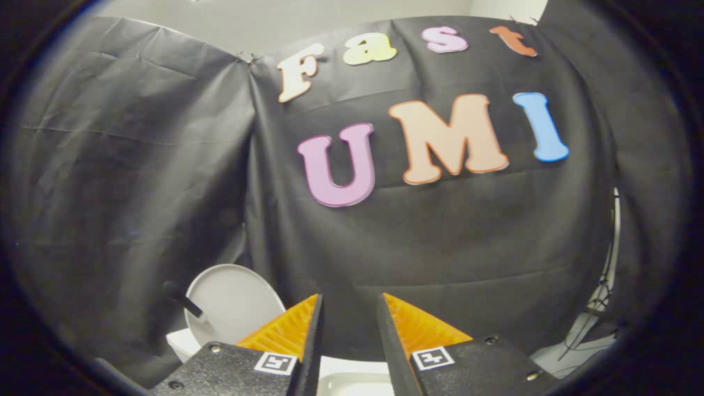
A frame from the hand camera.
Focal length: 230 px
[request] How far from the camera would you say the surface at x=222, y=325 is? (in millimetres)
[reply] 390 millimetres.
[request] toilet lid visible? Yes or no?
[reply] Yes.
